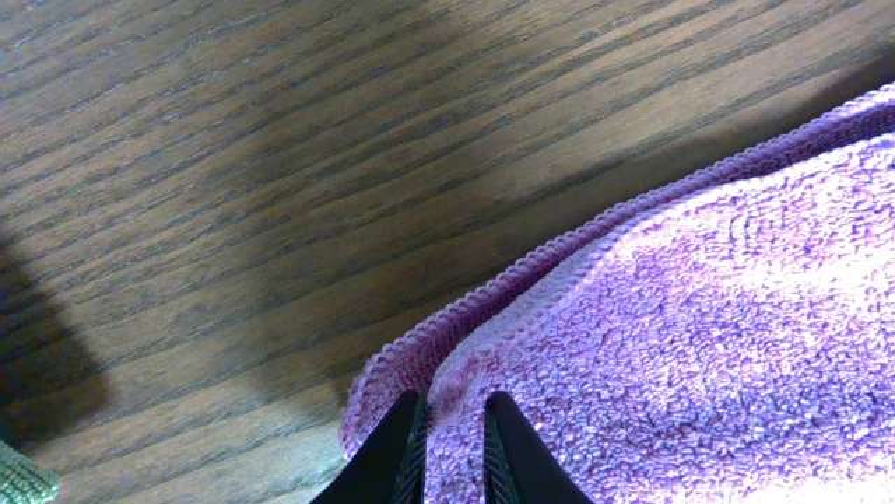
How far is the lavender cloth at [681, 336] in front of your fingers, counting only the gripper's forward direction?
18 millimeters

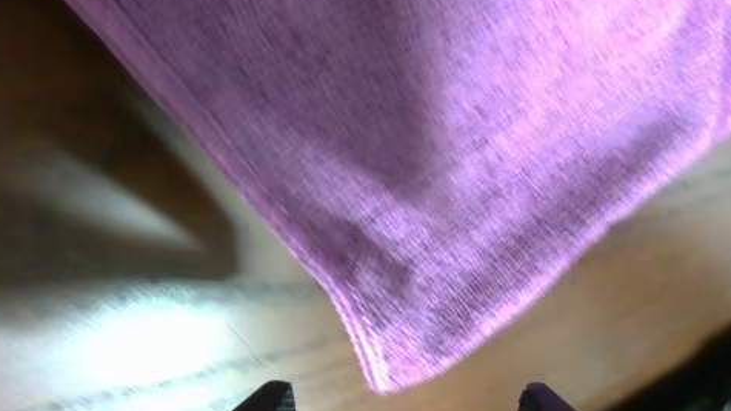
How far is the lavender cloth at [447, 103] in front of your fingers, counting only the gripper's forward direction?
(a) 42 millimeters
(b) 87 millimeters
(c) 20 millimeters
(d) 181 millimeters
(a)

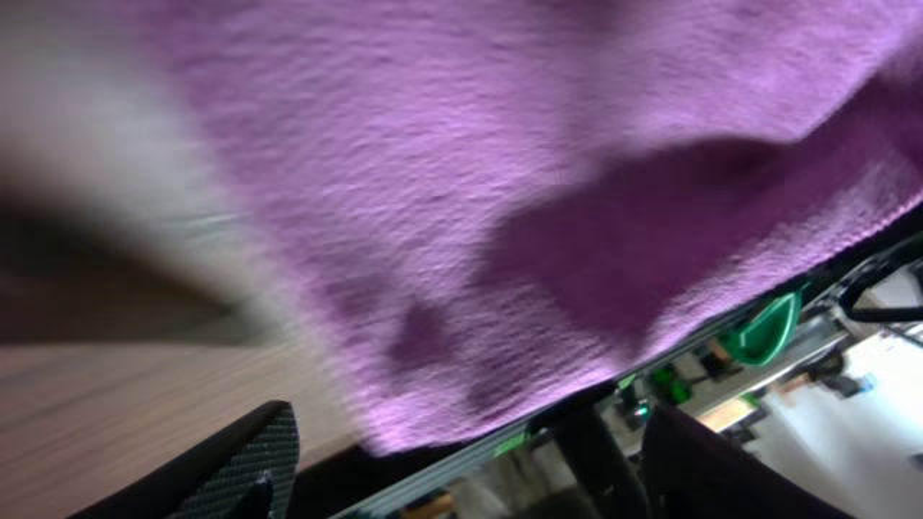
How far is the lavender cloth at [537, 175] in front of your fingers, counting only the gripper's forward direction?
16 millimeters

